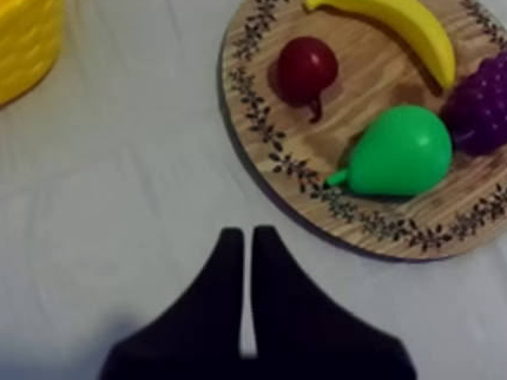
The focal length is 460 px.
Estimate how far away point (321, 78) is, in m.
0.356
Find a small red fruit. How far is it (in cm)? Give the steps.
Pixel: (307, 65)
Endpoints: (275, 64), (328, 86)
Size in pixels = sqrt((328 - 275)^2 + (86 - 64)^2) = 57 px
Actual size: about 4.7 cm
Depth = focal length * actual size / size in pixels = 460 * 4.7 / 57 = 37.9 cm
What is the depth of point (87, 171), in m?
0.355
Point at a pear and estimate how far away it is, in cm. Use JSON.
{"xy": [400, 151], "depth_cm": 31.6}
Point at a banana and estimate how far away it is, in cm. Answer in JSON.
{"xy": [400, 14], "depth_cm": 39.7}
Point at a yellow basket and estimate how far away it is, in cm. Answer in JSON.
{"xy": [21, 65], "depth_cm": 33.4}
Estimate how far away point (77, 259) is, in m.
0.327
